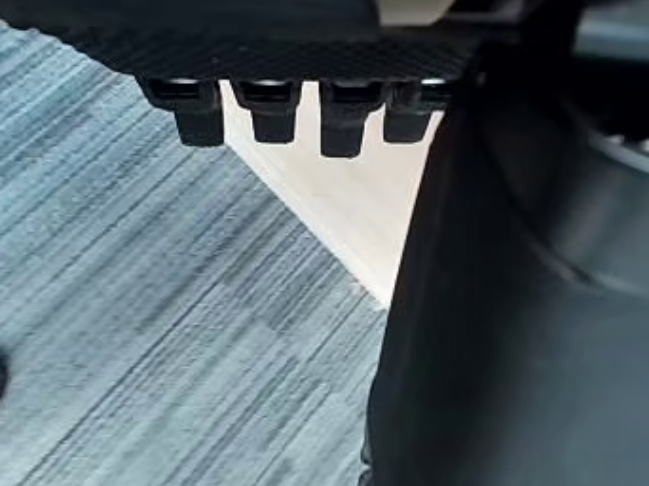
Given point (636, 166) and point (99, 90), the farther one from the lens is point (99, 90).
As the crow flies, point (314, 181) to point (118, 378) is 0.29m.
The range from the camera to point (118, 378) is 0.57m.
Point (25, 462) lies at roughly 0.53m from the camera.
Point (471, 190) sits 0.05m from the camera.
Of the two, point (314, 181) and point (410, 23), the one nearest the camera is point (410, 23).
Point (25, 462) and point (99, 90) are 0.38m apart.
